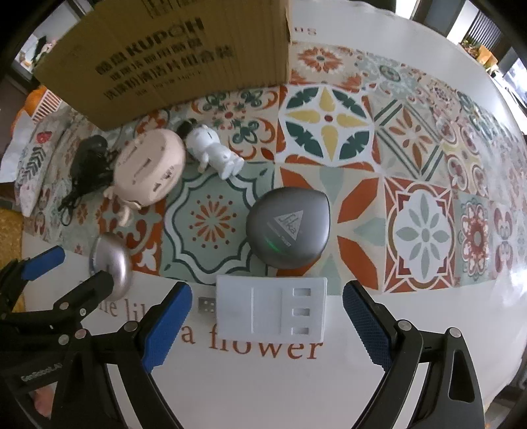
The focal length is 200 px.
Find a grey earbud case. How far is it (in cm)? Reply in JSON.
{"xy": [288, 228], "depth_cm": 12.3}
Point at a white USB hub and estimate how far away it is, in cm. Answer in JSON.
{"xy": [272, 310], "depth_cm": 12.8}
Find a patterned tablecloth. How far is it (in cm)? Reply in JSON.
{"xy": [412, 205], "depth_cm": 14.4}
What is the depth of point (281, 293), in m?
0.13
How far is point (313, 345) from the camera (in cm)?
13.7
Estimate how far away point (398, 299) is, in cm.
13.5
